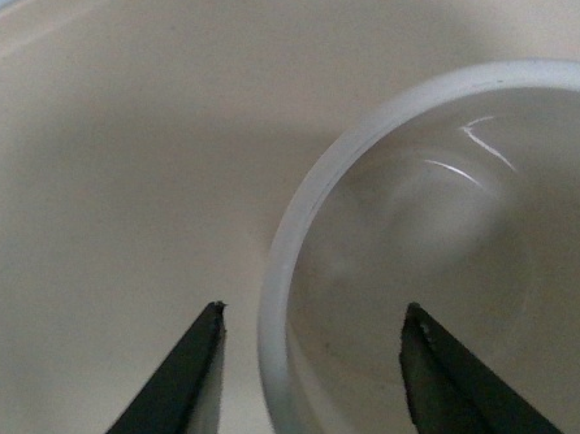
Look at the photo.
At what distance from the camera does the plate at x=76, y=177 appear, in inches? 6.8 inches
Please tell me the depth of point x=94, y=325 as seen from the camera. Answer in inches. 6.7 inches
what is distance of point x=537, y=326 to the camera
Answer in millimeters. 162 millimeters
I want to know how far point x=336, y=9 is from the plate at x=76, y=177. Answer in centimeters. 10.5 centimeters
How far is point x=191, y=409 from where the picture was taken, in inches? 2.8 inches
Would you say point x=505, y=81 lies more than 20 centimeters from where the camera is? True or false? False
